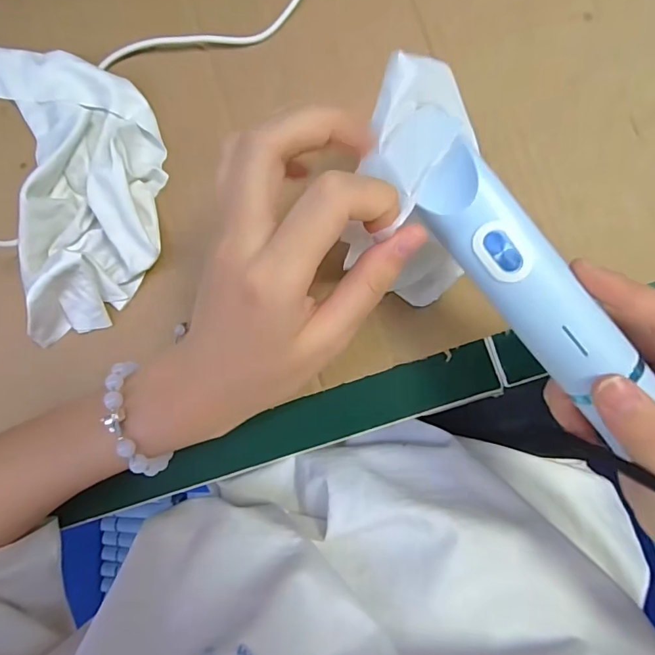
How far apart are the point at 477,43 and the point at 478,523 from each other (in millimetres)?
287

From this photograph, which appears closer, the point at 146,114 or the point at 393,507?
the point at 146,114

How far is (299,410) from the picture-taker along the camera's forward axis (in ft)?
0.888

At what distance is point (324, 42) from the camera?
0.848 feet

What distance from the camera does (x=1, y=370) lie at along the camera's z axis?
27.5cm

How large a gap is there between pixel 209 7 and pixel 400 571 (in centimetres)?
36.4

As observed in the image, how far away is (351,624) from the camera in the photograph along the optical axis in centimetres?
25.8

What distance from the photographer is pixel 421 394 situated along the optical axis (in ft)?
0.882

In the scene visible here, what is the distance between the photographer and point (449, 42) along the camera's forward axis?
0.848ft

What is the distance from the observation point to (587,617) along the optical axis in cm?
30.4

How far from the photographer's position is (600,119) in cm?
26.0

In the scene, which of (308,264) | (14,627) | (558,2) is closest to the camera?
(308,264)

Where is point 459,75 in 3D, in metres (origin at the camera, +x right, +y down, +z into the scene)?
(0.073, -0.141, 0.259)

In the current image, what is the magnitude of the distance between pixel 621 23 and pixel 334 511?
0.329 metres

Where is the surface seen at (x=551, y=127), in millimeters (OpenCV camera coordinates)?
(123, -111, 260)

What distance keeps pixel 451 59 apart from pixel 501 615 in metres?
0.326

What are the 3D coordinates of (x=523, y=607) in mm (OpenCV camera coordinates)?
(118, 170, 294)

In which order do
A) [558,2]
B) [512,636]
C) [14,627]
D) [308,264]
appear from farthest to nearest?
[512,636] → [558,2] → [14,627] → [308,264]

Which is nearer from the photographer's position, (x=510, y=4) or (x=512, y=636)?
(x=510, y=4)

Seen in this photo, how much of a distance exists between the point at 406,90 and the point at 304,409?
17.4cm

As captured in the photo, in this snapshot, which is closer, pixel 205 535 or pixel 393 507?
pixel 205 535

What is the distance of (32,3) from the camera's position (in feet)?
0.870

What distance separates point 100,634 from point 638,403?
0.790 ft
